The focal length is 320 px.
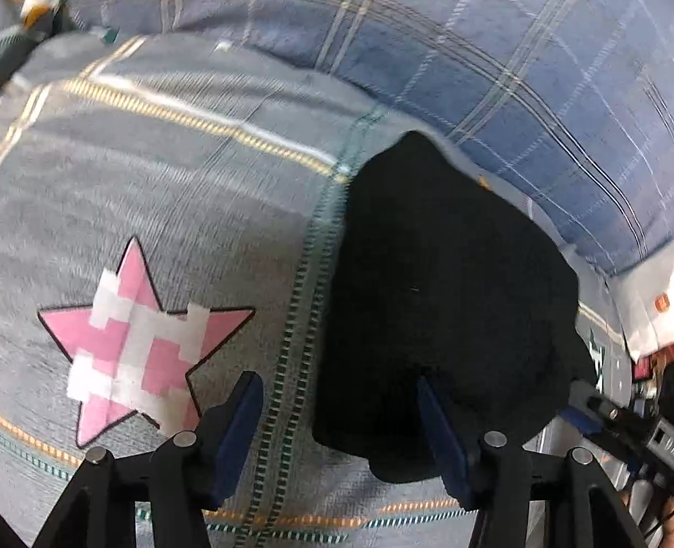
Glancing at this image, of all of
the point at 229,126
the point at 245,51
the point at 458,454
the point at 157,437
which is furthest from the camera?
the point at 245,51

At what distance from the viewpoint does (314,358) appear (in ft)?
0.519

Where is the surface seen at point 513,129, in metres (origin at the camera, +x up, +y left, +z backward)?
(0.169, -0.201, -0.294)

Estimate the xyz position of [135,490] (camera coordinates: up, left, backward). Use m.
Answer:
(-0.056, 0.054, -0.056)

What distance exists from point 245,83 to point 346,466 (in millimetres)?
265

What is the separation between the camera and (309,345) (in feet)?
0.524

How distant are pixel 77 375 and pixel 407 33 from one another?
1.135ft

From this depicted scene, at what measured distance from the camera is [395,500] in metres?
0.153

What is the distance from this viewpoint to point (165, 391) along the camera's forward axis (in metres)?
0.123

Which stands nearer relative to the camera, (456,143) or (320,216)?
(320,216)

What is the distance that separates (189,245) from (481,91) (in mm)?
307

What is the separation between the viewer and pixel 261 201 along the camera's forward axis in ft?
0.576

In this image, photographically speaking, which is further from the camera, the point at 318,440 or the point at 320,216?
the point at 320,216

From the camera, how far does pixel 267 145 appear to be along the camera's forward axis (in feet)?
0.626

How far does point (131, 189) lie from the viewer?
0.146 meters

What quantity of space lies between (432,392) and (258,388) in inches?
2.48

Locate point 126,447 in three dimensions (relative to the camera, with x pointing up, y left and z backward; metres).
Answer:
(-0.078, 0.098, -0.105)

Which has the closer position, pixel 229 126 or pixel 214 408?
pixel 214 408

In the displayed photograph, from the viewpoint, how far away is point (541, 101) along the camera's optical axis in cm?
25.6

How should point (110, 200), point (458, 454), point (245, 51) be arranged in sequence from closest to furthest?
1. point (458, 454)
2. point (110, 200)
3. point (245, 51)

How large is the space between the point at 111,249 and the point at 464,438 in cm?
17.4

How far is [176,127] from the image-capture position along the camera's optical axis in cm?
16.9

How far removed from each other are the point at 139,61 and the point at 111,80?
3.3cm
